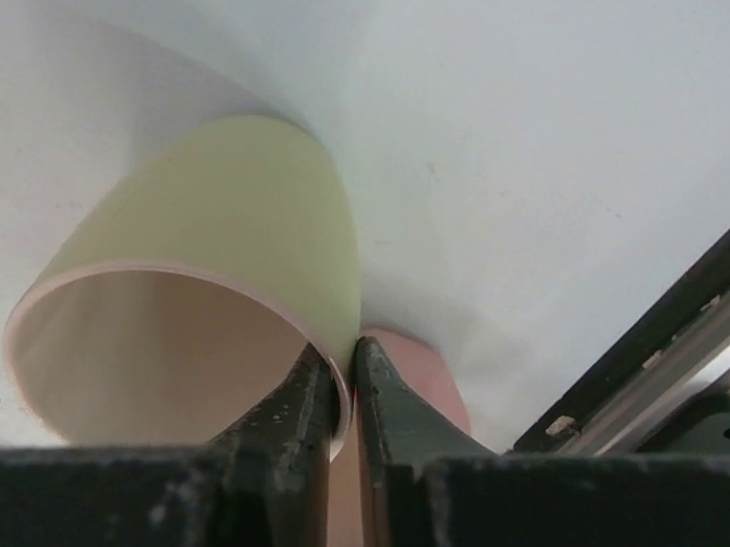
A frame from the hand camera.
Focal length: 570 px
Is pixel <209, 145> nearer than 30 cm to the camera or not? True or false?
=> True
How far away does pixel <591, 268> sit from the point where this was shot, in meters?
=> Roughly 0.214 m from the viewpoint.
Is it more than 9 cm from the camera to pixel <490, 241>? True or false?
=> True
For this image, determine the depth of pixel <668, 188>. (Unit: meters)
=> Its depth is about 0.194 m.
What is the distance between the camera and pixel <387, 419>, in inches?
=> Approximately 3.6 in.
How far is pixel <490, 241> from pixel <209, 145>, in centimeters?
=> Roughly 10.7 cm.
